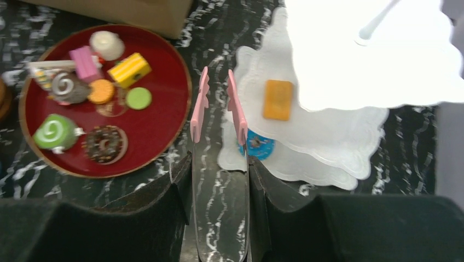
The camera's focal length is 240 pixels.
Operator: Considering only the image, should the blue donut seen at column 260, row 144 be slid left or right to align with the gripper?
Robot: left
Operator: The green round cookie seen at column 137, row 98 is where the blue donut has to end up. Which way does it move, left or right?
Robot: left
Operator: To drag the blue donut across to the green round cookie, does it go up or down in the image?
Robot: up
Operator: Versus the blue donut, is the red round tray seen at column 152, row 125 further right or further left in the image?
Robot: left
